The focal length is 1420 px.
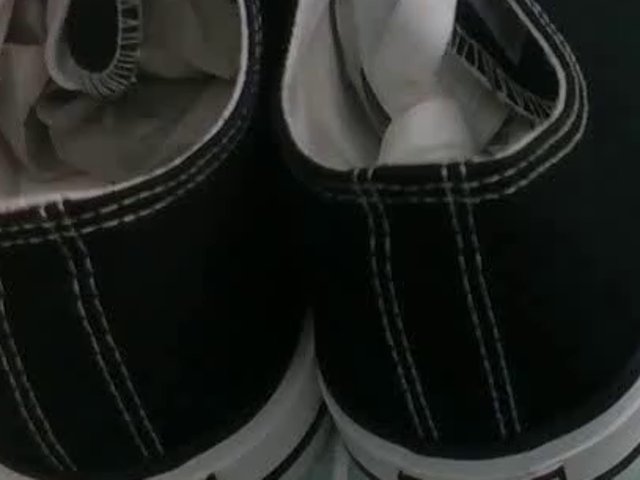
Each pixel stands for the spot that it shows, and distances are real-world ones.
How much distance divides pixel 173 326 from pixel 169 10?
3.23 inches

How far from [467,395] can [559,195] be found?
0.038 metres

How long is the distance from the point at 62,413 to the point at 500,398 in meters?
0.071

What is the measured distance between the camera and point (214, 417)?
0.816 feet

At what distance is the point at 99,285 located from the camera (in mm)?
231

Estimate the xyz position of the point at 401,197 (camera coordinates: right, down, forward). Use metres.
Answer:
(0.012, -0.006, 0.213)

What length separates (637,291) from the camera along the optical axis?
0.787ft

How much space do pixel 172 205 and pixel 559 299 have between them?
63mm

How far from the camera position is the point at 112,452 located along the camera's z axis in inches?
9.65

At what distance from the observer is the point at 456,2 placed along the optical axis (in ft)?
0.787

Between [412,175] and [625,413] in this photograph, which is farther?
[625,413]

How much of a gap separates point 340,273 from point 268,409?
1.56 inches

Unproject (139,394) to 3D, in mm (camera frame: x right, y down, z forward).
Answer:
(-29, 25, 240)

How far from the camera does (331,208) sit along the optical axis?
0.221m

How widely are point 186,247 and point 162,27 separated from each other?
0.076m

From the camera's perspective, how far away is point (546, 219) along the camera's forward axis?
217 mm

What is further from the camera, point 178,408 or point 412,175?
point 178,408

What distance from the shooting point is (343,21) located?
0.247m

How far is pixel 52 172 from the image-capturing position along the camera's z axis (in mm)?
290

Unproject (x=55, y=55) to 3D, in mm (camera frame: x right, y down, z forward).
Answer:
(-51, -36, 289)
